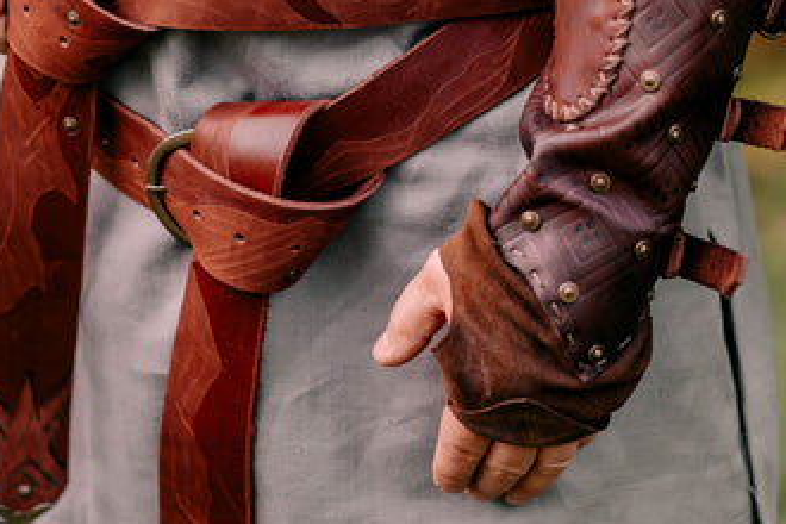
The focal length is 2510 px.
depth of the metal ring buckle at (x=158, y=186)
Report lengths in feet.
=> 4.4 feet.
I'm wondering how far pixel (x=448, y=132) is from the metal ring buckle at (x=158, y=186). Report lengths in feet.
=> 0.5 feet.
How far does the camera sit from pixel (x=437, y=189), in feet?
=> 4.4 feet.
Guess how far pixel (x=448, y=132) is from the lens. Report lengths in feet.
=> 4.4 feet.
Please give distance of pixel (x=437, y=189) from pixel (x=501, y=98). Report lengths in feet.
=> 0.2 feet.
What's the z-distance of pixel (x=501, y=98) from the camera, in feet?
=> 4.4 feet.
